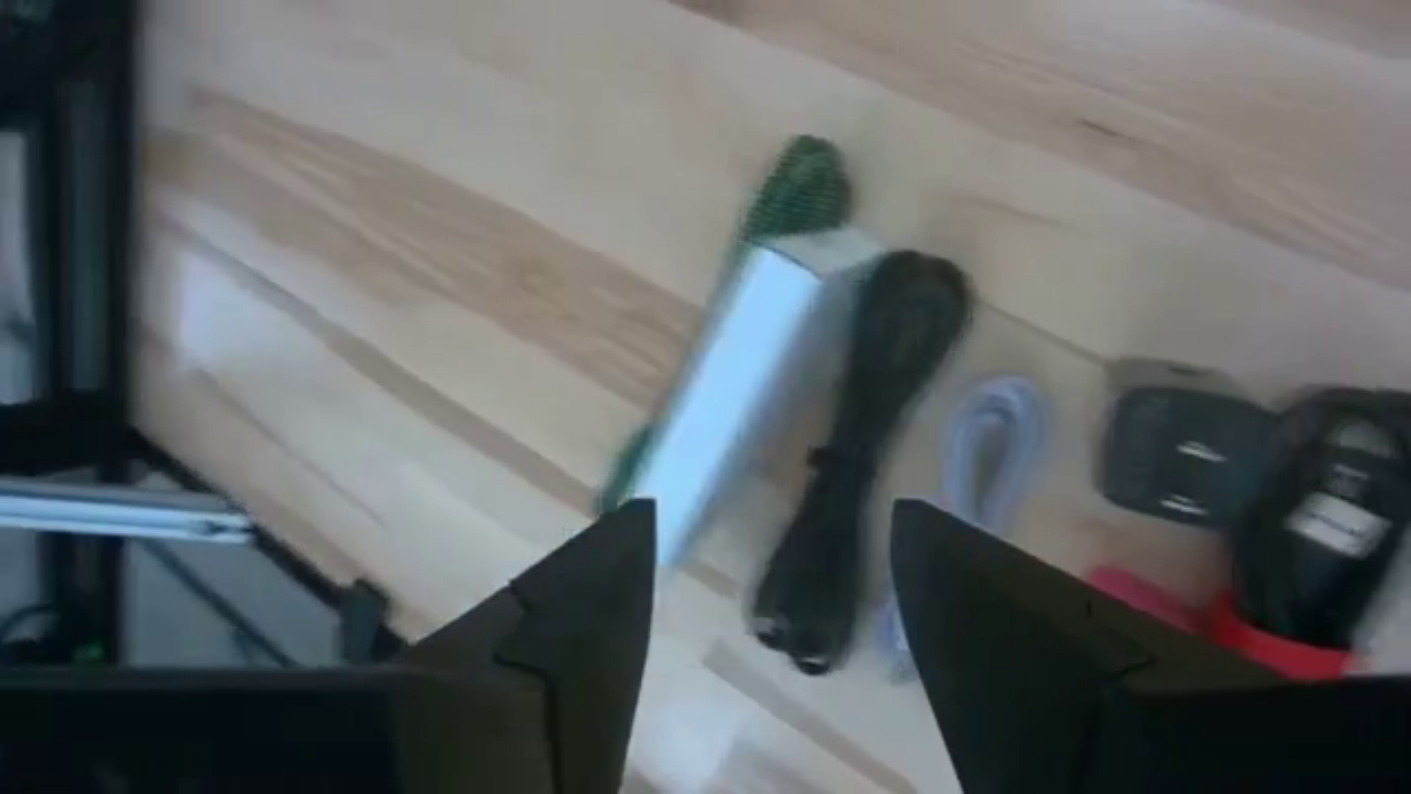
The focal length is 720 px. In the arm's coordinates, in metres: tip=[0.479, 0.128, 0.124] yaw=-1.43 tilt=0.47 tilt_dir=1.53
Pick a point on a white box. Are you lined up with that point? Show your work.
White box: pixel (737, 387)
Spot straight below the gripper: (926, 365)
Error right in the image ≈ -0.030 m
Error up in the image ≈ 0.006 m, after correcting for the viewing angle (in raw pixels, the point is below the landing spot)
Image right, in the arm's axes = (cos(yaw), sin(yaw)) = (cos(-1.43), sin(-1.43)) = (0.140, -0.990)
Image up, in the arm's axes = (-sin(yaw), cos(yaw)) = (0.990, 0.140)
Move = error right * image right + error up * image up = -0.030 * (0.140, -0.990) + 0.006 * (0.990, 0.140) = (0.002, 0.031) m
New position = tip + move = (0.479, 0.128) + (0.002, 0.031) = (0.481, 0.159) m
Distance to move = sqrt(0.002^2 + 0.031^2) = 0.031 m
Lined up (within 0.02 m)? 0.031 >= 0.02, so no
